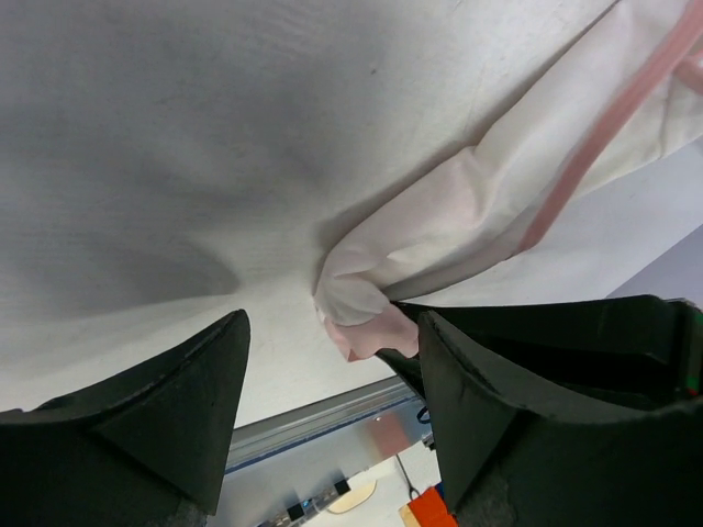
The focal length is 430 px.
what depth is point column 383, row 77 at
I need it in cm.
around 11.4 centimeters

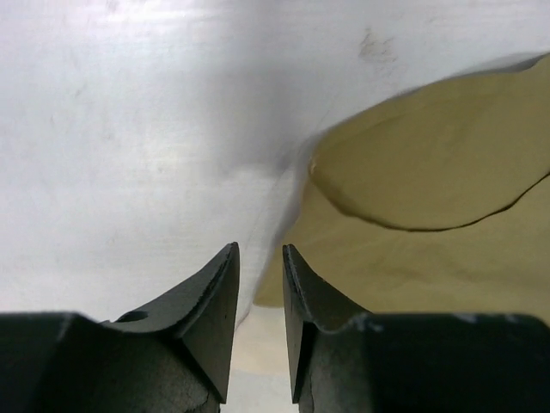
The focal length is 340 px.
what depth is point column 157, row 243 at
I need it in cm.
around 20.0 centimeters

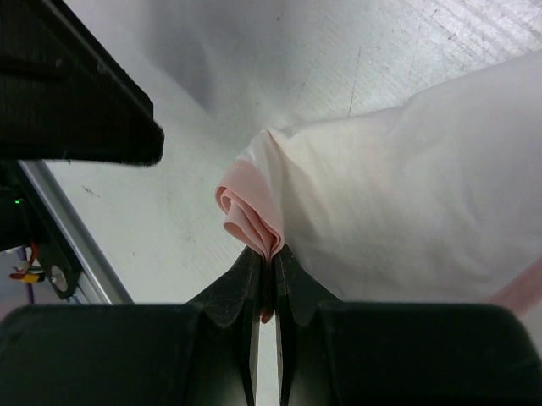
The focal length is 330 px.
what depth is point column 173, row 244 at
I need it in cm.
around 22.6 centimeters

